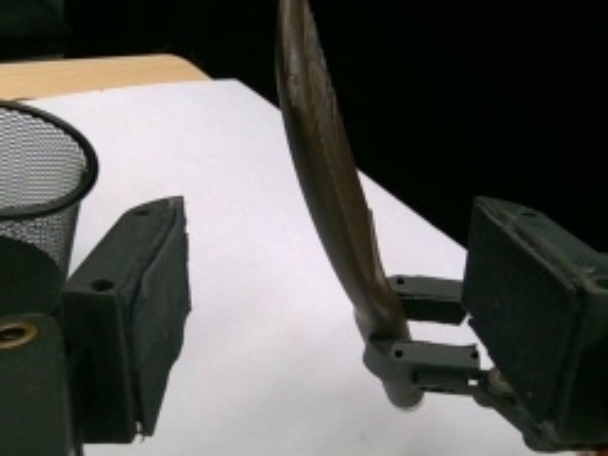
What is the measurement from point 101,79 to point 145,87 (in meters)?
0.055

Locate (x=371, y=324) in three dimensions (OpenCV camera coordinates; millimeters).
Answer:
(23, 33, 182)

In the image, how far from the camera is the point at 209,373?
313 millimetres

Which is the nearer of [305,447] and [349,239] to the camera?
[349,239]

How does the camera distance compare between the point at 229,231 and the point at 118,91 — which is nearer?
the point at 229,231

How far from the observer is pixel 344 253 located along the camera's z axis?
0.479 feet

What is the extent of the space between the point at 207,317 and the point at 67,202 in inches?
5.50

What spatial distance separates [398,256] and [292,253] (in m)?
0.113

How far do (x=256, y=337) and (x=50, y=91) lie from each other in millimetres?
325

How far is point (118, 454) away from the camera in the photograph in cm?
25.7

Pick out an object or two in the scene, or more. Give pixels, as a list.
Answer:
- comb (327, 175)

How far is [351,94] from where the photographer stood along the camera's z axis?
1303mm

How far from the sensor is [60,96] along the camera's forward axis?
463mm

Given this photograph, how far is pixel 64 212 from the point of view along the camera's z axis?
240 mm

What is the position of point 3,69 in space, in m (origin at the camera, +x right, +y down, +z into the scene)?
(-0.284, -0.150, 0.498)

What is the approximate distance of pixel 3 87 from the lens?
1.556 ft

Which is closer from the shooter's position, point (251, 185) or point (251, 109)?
point (251, 185)

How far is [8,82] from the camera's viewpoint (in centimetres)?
48.3
